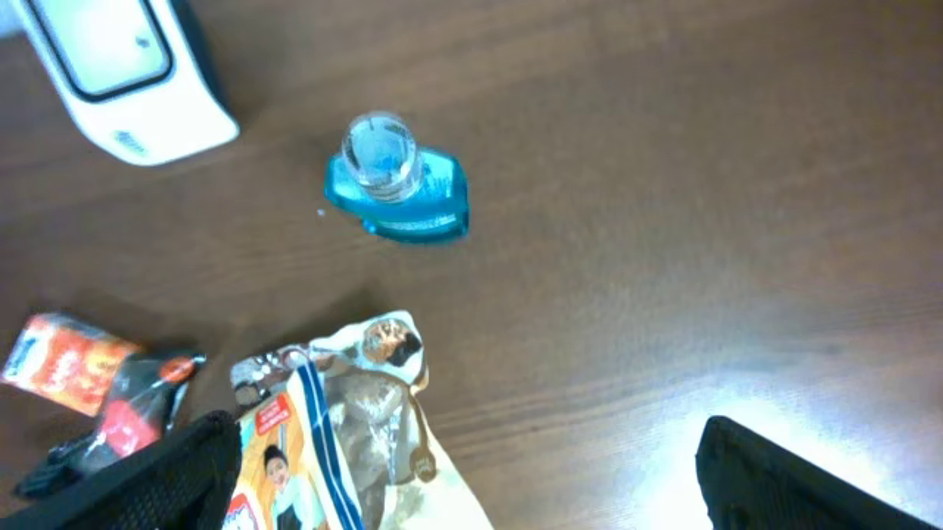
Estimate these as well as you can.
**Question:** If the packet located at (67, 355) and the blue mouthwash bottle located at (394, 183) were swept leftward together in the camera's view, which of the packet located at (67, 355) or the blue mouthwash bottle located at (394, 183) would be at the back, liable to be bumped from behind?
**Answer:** The blue mouthwash bottle.

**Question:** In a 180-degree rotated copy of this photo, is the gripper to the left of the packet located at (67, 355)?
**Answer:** Yes.

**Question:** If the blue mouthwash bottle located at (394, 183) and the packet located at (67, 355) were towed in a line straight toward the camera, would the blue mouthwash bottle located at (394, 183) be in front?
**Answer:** Yes.

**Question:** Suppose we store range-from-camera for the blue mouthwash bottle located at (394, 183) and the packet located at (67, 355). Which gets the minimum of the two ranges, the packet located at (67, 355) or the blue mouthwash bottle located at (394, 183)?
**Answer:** The blue mouthwash bottle.

